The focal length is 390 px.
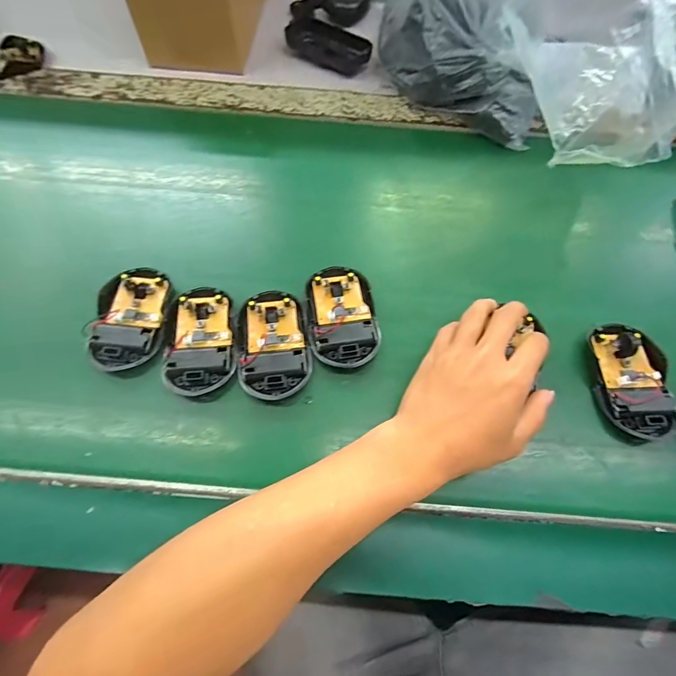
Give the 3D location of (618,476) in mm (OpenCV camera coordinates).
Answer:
(214, 106, 295)

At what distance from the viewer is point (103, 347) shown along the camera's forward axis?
1.014 feet

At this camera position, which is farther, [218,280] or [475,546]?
[218,280]

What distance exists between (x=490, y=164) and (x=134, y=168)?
0.385m

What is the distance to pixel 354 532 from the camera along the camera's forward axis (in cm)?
23.6

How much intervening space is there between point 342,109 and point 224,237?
21.8 centimetres

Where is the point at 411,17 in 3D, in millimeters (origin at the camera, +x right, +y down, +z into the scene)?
(73, -319, 385)

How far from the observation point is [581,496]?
0.292 metres

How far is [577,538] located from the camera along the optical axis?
27.6 centimetres

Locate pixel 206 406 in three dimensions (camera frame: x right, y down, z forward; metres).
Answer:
(-0.105, 0.054, 0.307)

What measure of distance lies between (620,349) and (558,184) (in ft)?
0.645

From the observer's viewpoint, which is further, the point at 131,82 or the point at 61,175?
the point at 131,82

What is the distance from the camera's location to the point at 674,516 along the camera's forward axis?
28.3 cm

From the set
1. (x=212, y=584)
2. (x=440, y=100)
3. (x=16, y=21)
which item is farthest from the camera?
(x=16, y=21)

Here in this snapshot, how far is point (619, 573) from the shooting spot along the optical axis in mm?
271

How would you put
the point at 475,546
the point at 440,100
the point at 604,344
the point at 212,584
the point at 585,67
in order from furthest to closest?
the point at 440,100
the point at 585,67
the point at 604,344
the point at 475,546
the point at 212,584

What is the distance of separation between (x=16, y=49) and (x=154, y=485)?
55.7 centimetres

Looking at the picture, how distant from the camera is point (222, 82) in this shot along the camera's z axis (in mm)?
473

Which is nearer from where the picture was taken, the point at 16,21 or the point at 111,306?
the point at 111,306

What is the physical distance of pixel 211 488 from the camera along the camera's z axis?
28.4cm

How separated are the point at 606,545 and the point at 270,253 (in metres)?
0.364

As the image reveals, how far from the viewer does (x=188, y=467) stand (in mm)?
291
